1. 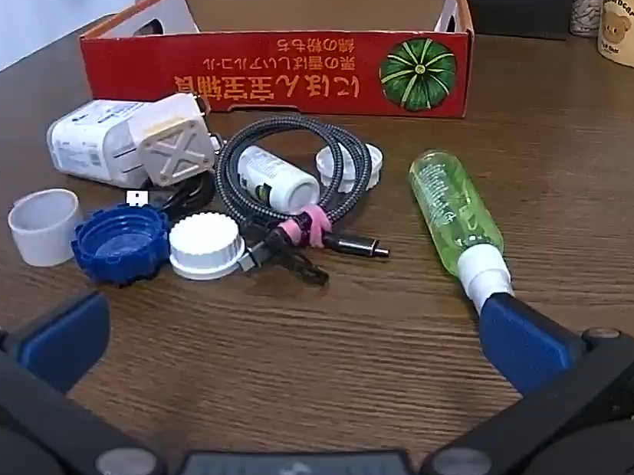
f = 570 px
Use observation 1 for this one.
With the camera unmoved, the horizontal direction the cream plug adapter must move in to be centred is right.
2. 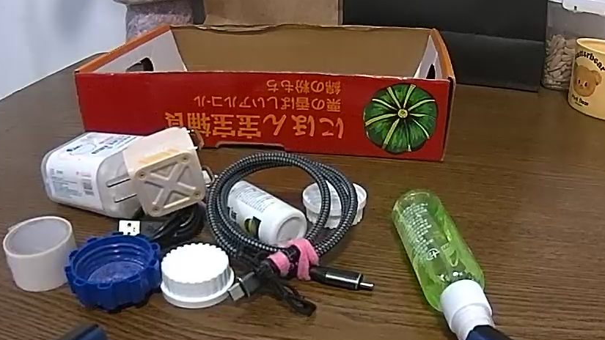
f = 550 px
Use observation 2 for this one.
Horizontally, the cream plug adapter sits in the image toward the left.
